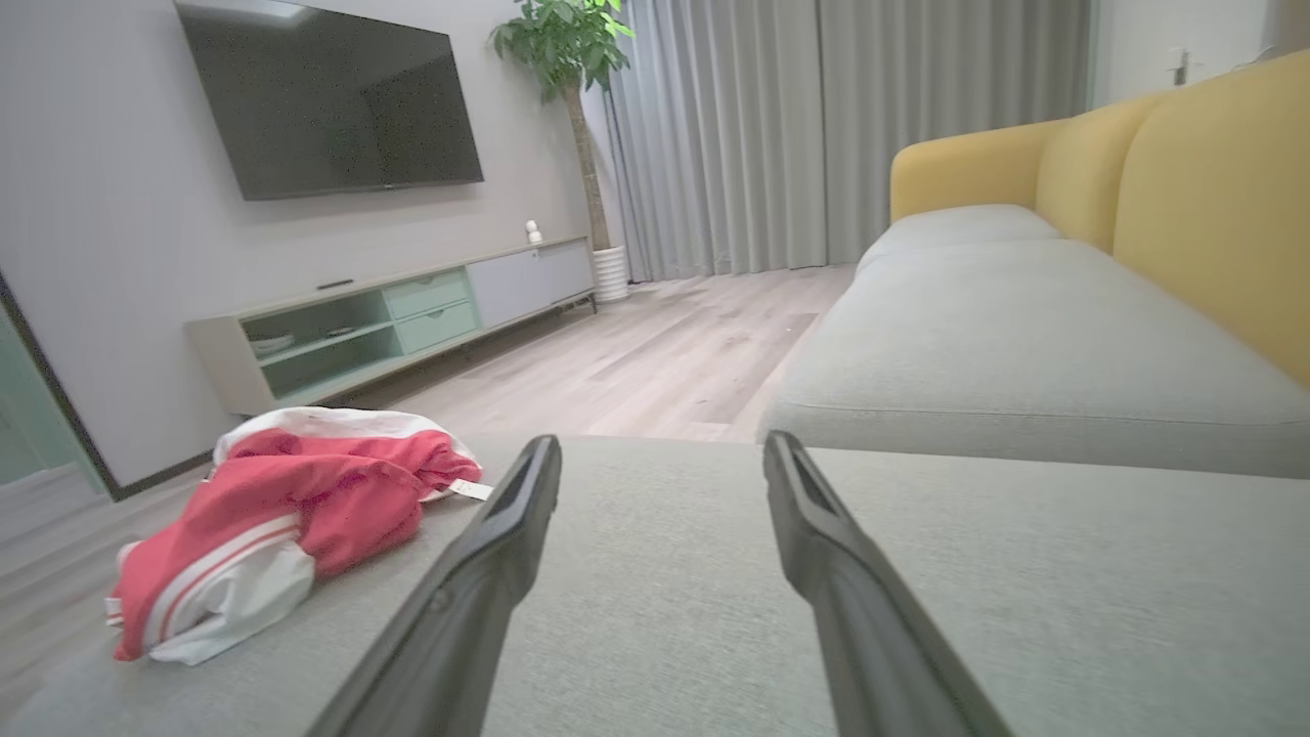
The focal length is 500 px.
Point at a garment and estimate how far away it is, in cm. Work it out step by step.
Position in the image: (288, 503)
Endpoints: (222, 437), (312, 586)
Apparent size = sqrt((312 - 222)^2 + (586 - 437)^2) = 174 px
Physical size: about 13.1 cm
Depth = focal length * physical size / apparent size = 500 * 13.1 / 174 = 37.6 cm
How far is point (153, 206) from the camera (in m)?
1.640
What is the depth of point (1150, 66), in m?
1.785
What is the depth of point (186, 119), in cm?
169.8
